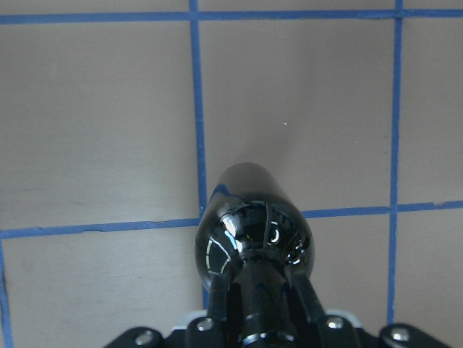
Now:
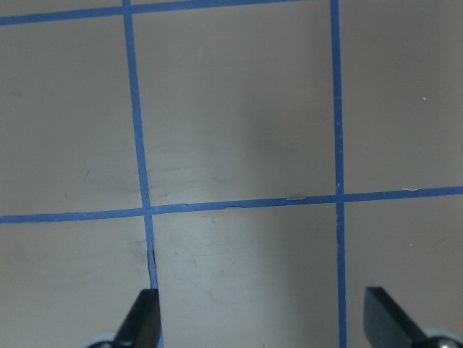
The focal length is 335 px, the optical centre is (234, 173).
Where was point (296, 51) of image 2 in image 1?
[156, 71]
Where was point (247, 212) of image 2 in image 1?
[107, 236]
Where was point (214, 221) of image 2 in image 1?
[71, 246]
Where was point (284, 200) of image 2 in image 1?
[146, 223]
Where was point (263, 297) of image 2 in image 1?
[126, 324]
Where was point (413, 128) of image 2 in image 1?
[274, 153]
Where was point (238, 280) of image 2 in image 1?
[98, 308]
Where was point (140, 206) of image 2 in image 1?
out of view
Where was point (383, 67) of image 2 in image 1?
[244, 91]
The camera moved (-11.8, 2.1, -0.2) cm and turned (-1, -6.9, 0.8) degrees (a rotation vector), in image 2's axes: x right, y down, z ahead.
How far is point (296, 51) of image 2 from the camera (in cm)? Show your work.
Same point in image 1: (156, 71)
Lens distortion: small
Without the rotation = (156, 71) rotated by (1, 6.9, -0.8) degrees = (196, 68)
Shift in x = 196 - 296 = -100 px
Pixels from centre = 196 - 234 = -38 px
Depth = (focal length * move right - pixels from centre * move ahead) / shift = (335 * (-11.8) - (-38) * (-0.2)) / (-100) = (-3953 - 7.6) / (-100) = -3960.6 / (-100) = 39.6 cm
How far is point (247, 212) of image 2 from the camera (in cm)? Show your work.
Same point in image 1: (107, 236)
Lens distortion: small
Without the rotation = (107, 236) rotated by (1, 6.9, -0.8) degrees = (152, 229)
Shift in x = 152 - 247 = -95 px
Pixels from centre = 152 - 234 = -82 px
Depth = (focal length * move right - pixels from centre * move ahead) / shift = (335 * (-11.8) - (-82) * (-0.2)) / (-95) = (-3953 - 16.4) / (-95) = -3969.4 / (-95) = 41.8 cm
